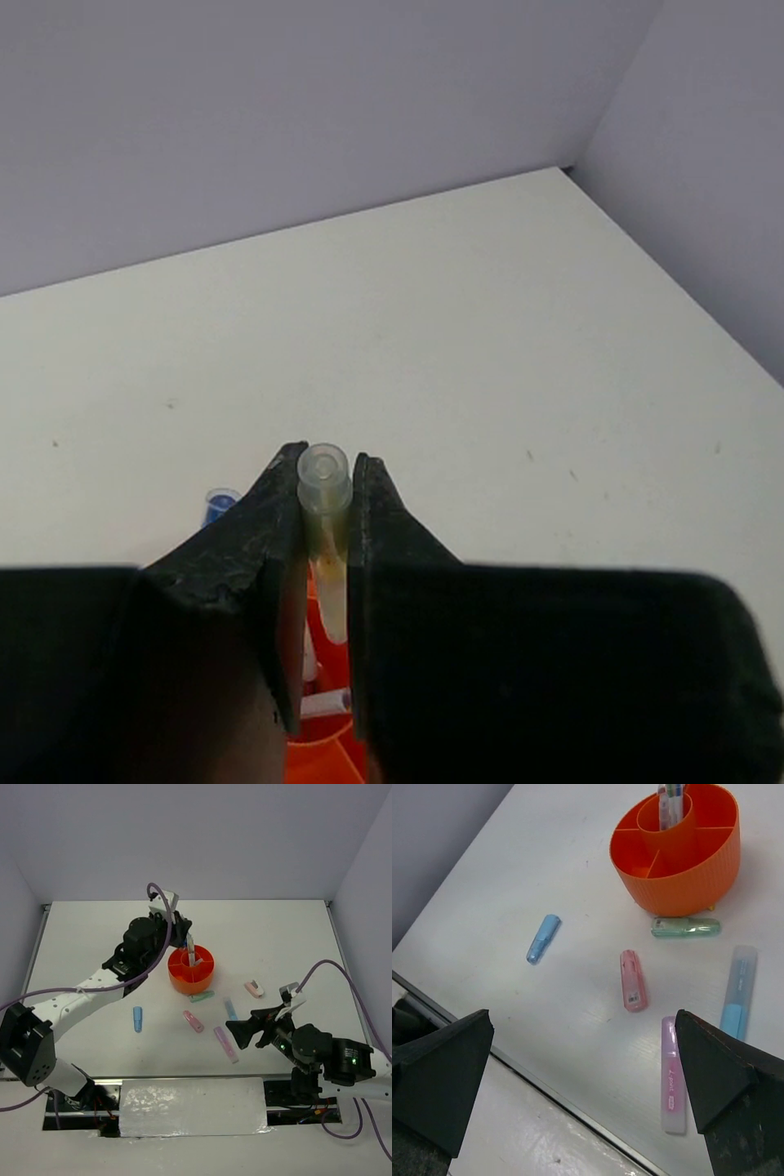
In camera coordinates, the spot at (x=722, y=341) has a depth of 650 mm.
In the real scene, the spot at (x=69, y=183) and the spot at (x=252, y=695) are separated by 478 mm, point to point.
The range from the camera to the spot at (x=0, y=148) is 399 mm.
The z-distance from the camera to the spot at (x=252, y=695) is 59 mm.
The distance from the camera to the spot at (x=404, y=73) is 538 mm.
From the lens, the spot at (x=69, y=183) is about 445 mm away.
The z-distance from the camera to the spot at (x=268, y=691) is 68 mm.
